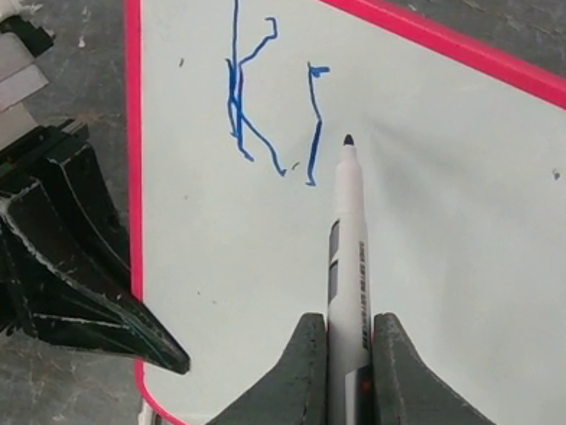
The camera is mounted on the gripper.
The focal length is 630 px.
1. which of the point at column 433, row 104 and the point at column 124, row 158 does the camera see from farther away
the point at column 124, row 158
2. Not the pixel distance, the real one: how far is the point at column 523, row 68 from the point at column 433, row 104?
2.8 centimetres
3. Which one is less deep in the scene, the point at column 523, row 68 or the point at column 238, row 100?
the point at column 523, row 68
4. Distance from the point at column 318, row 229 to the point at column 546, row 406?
10.9 centimetres
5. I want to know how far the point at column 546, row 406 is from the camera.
21.9 centimetres
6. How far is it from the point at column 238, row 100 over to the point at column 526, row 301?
12.0 centimetres
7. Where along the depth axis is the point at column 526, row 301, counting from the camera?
20.0 centimetres
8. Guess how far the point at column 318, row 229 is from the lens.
23.4 centimetres
